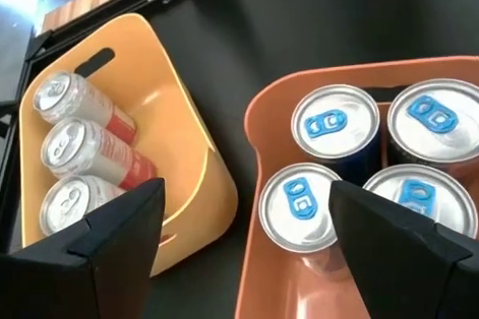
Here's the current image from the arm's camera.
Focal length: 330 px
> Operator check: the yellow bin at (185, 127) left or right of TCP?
The answer is left.
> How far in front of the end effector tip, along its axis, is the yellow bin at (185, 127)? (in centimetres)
Still 30.2 centimetres.
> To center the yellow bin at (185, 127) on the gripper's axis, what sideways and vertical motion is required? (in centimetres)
The gripper should go 5.3 centimetres left and 7.4 centimetres down.
